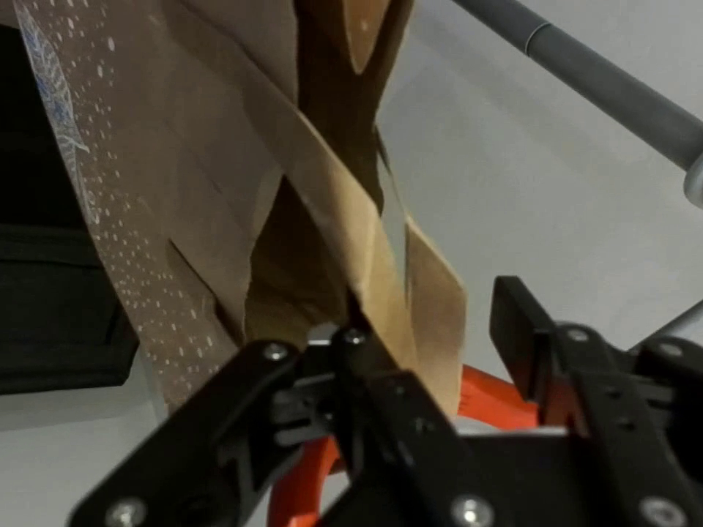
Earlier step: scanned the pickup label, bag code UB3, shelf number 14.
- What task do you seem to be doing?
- Gripping a paper bag's handle
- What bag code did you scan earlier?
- The bag code I scanned was UB3.
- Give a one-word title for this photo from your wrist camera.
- Bag
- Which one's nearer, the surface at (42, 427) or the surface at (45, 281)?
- Going with the surface at (45, 281).
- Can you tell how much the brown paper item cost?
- No, I can't tell its price from this photo.
